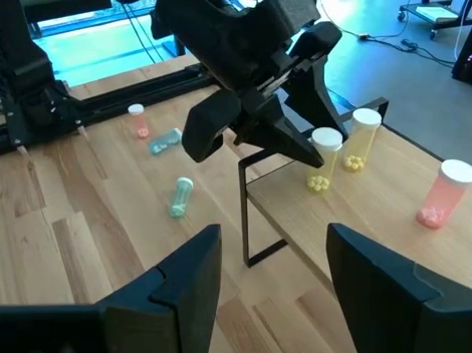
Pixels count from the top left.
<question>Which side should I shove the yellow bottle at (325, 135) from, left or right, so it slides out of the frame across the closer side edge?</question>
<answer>left</answer>
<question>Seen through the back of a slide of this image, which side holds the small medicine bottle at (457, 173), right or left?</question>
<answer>left</answer>
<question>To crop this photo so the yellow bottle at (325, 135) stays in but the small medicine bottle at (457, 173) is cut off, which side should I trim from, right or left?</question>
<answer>right</answer>
